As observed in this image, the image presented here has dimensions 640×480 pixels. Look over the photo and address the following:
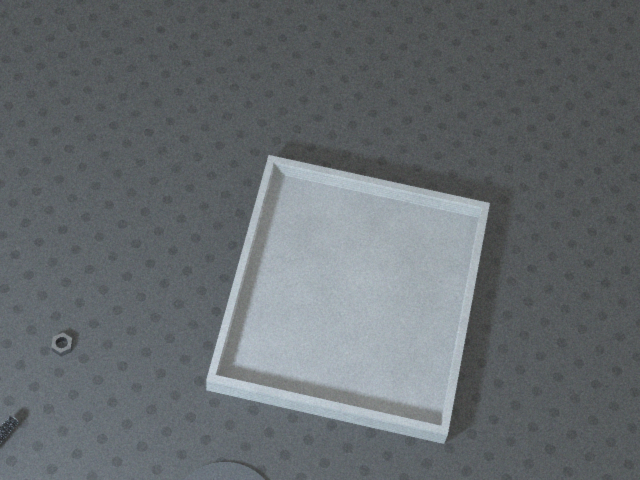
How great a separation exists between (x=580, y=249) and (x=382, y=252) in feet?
0.586

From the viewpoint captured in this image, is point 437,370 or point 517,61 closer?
point 437,370

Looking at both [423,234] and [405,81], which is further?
[405,81]

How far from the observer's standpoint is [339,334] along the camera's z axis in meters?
1.214

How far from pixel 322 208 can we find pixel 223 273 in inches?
4.29

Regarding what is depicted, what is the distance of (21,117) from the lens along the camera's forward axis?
1.301 m

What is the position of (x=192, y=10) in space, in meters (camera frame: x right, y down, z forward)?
(-0.123, -0.221, 1.372)

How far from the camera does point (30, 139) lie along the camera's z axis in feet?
4.235

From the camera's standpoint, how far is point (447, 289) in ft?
4.071

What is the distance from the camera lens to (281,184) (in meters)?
1.281

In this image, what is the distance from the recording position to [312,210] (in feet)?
4.168

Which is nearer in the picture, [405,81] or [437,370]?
[437,370]

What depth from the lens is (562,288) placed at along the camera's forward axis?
1.252 metres

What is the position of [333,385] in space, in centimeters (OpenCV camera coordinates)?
(1.1, 12.2, 119.1)

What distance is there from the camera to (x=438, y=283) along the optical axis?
4.079ft

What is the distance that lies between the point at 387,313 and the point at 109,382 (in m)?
0.243

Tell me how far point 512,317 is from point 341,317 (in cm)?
14.9

